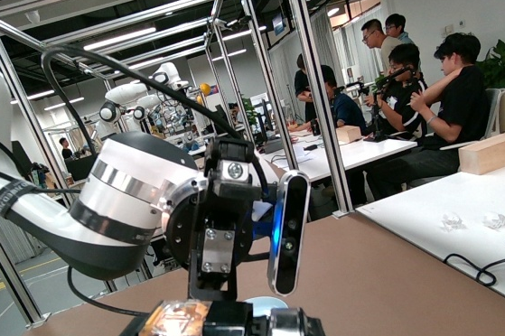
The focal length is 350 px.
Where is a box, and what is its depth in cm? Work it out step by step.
Position in the image: (499, 151)
Edge pixels: (492, 137), (502, 166)
Span in the image = sqrt((502 - 492)**2 + (166 - 137)**2) = 31 px
True span ~ 11.4 cm
Distance from the camera = focal length * true span / span in the image = 350 * 11.4 / 31 = 128.7 cm
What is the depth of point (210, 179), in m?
0.285
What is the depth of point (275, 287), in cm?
29.8
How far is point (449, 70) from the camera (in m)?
2.156
